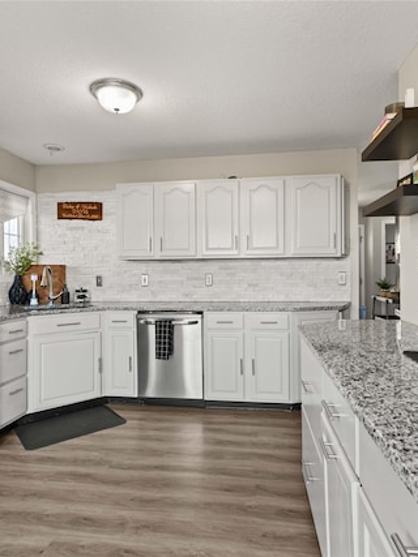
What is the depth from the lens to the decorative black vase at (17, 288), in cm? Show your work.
Edge pixels: (18, 275), (18, 305)
True size parallel to the image plane ≈ 30.1 cm
Apparent size = 305 − 275 = 30 px
Focal length ≈ 430 px
Distance = focal length × true size ÷ apparent size = 430 × 30.1 ÷ 30 = 431.4 cm
